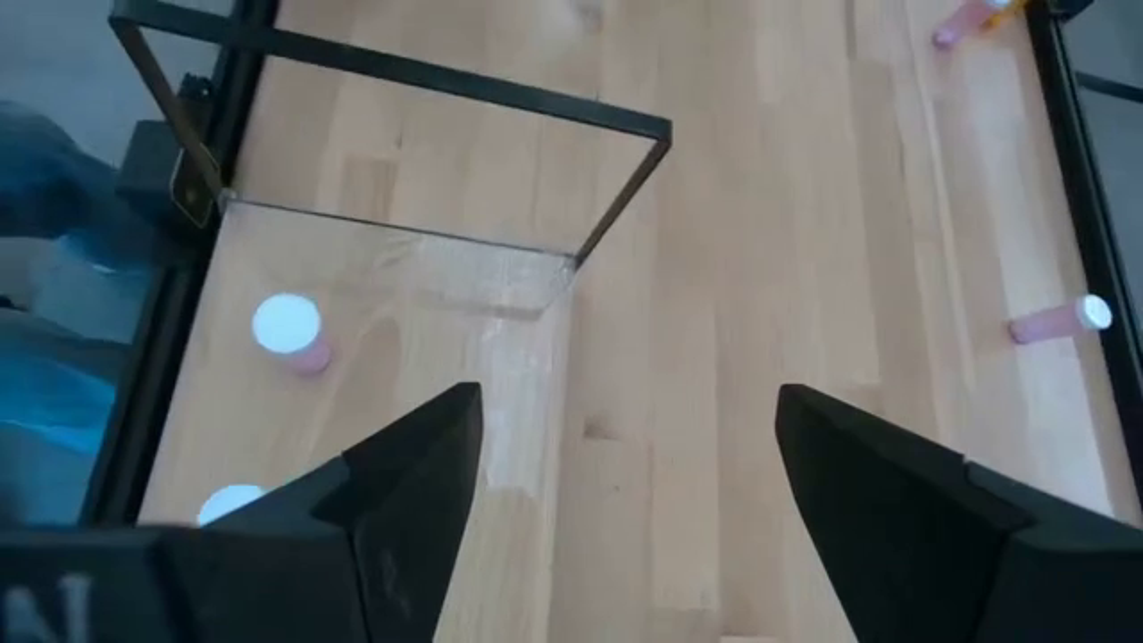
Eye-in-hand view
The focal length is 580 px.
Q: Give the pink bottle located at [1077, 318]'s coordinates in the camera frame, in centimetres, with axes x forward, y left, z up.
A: (44.3, -39.0, -0.1)
